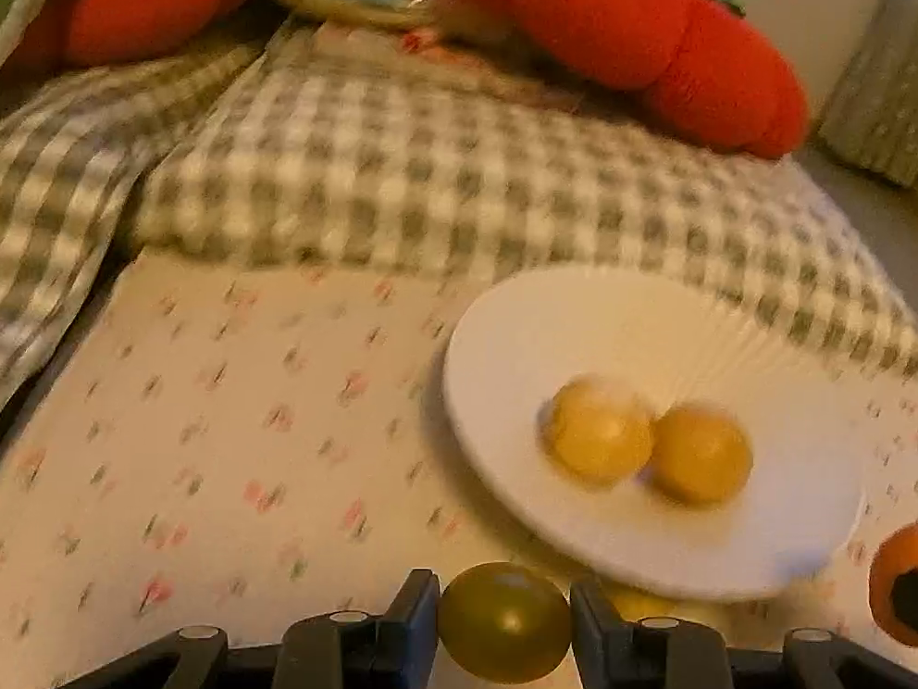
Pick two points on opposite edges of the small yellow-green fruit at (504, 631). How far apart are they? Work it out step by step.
Physical size ≈ 2.8 cm
Edge pixels: (504, 562), (504, 684)
Size in the image = 684 - 562 = 122 px
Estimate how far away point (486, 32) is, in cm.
52.8
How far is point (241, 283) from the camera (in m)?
0.367
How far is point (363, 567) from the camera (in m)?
0.272
